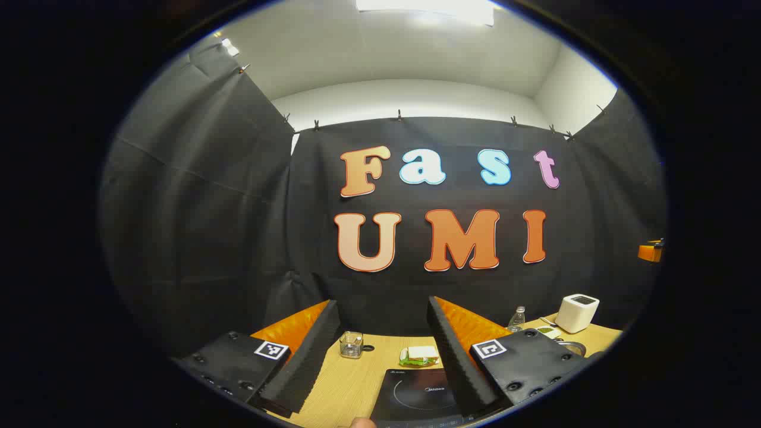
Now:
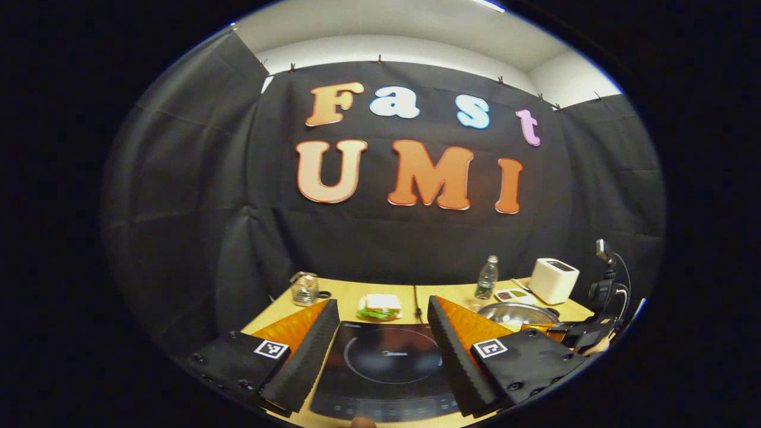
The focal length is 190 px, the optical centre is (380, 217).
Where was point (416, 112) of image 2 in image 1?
[442, 176]
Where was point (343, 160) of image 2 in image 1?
[380, 233]
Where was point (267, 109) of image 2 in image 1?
[300, 174]
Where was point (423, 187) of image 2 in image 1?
[455, 253]
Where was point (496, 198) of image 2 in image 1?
[523, 250]
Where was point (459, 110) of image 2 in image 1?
[482, 168]
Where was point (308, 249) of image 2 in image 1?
[350, 311]
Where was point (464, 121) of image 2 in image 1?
[488, 180]
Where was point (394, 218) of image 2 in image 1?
[430, 283]
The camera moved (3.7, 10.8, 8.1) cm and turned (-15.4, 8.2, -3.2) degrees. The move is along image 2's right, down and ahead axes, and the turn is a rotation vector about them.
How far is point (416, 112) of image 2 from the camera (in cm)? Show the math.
Match in image 1: (442, 176)
Lens distortion: too large to triangulate
Depth by eye ≈ 73.6 cm
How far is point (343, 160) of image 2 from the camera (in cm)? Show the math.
Match in image 1: (380, 233)
Lens distortion: too large to triangulate
Depth by eye ≈ 76.4 cm
